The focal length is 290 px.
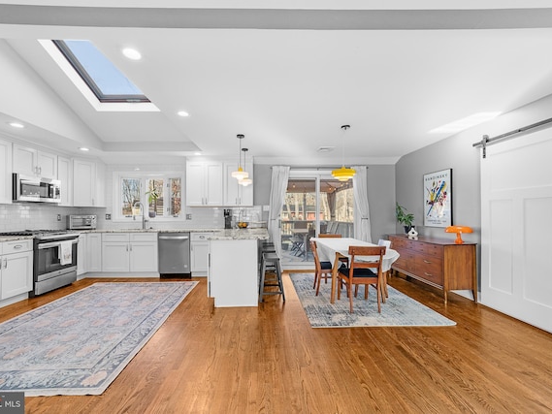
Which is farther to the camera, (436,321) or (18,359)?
(436,321)

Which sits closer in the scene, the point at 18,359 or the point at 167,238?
the point at 18,359

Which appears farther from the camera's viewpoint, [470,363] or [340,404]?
[470,363]

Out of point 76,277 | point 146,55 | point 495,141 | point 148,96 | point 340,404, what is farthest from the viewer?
point 76,277

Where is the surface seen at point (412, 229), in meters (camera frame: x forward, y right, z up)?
(5.11, 2.33, -0.38)

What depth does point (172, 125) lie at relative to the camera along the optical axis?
5132 millimetres

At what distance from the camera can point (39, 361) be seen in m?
2.38

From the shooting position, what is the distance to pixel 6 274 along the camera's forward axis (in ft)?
12.2

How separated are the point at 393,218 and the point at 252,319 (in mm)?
4321

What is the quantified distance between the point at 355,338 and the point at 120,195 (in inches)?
214

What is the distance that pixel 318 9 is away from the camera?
1.85 metres

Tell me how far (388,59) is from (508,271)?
291 cm

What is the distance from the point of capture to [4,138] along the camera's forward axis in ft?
13.2

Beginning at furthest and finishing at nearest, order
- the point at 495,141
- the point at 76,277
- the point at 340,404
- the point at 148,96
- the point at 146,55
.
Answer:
the point at 76,277 → the point at 495,141 → the point at 148,96 → the point at 146,55 → the point at 340,404

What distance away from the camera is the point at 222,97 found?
10.2 ft

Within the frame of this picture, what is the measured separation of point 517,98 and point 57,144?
6338 millimetres

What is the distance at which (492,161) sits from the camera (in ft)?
12.4

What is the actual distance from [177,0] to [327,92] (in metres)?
1.73

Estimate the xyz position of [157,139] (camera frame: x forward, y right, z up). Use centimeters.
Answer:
(545, -222, 127)

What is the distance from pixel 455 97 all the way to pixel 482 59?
30.2 inches

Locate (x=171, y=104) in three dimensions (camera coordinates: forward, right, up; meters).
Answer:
(3.31, -1.19, 1.17)

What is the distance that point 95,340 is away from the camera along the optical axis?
2767 mm

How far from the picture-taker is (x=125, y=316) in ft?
11.2
